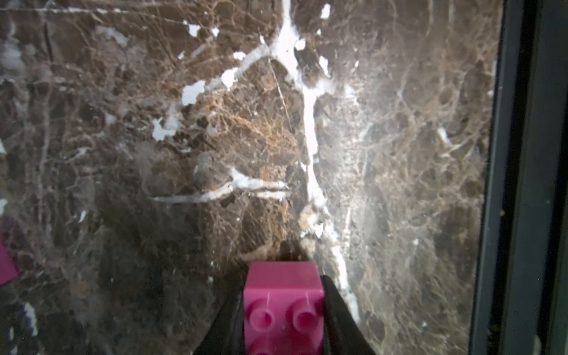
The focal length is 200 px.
[request] What distance separates the pink brick seen at x=284, y=304 from the camera?
1) 0.054 m 2) 0.079 m
[reply] 2
[request] How far are the pink brick seen at x=284, y=304 and point x=79, y=64 from each other?
1) 0.142 m 2) 0.066 m 3) 0.307 m
[reply] 1
[request] I'm checking: point x=342, y=224 further than 0.24 m from the camera?
1) No 2) Yes
[reply] 1
[request] Estimate the camera's range to point x=397, y=19.
1) 0.061 m 2) 0.103 m
[reply] 2
